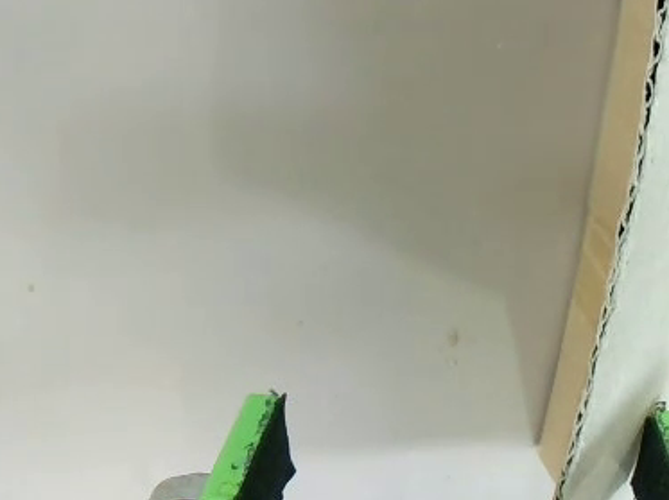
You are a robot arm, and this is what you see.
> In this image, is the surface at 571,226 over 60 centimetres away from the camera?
nope
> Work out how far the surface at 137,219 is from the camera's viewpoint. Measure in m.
About 0.256 metres from the camera.
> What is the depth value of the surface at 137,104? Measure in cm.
Estimated at 23.8 centimetres.
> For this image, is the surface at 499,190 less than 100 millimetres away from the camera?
nope
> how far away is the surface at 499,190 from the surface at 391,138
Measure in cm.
Around 5.4 centimetres.
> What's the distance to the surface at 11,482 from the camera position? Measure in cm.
It's about 30.0 centimetres away.
